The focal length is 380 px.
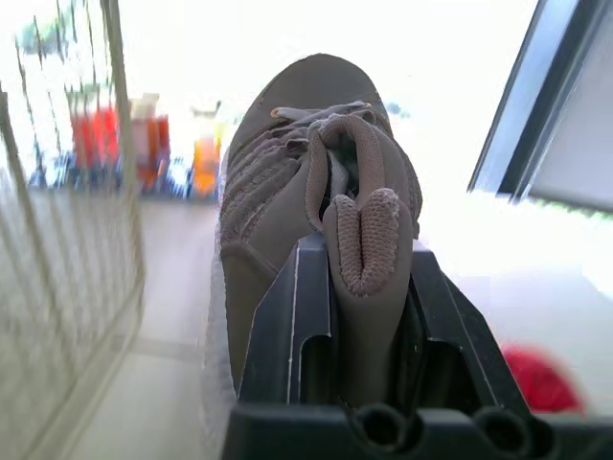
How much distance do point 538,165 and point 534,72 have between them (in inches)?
7.30

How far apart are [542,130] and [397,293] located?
2.820 ft

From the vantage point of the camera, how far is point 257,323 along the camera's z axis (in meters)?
0.06

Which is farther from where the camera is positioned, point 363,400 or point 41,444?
point 41,444

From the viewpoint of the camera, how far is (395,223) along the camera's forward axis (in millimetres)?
71

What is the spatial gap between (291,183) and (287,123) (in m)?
0.06

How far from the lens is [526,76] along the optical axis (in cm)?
75.6

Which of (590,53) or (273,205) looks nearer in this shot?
(273,205)

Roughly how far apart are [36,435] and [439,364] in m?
0.24

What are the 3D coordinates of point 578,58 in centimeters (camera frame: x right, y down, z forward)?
(51.3, -32.6, 70.5)

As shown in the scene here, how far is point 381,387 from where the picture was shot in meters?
0.07

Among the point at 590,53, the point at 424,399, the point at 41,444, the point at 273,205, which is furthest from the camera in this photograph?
the point at 590,53

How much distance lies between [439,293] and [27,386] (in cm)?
26.9

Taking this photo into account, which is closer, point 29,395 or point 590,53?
point 29,395

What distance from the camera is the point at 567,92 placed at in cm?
72.6

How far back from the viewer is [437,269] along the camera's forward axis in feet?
0.24

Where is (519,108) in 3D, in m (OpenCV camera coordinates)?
(0.442, -0.255, 0.775)

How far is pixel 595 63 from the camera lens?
2.274 ft

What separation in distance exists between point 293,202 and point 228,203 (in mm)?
33

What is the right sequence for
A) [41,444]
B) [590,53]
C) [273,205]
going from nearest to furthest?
[273,205] < [41,444] < [590,53]

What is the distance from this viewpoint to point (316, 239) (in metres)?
0.08

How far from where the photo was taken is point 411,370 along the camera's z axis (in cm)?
6.6

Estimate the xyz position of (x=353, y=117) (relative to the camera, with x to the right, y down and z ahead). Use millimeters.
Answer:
(13, -31, 102)
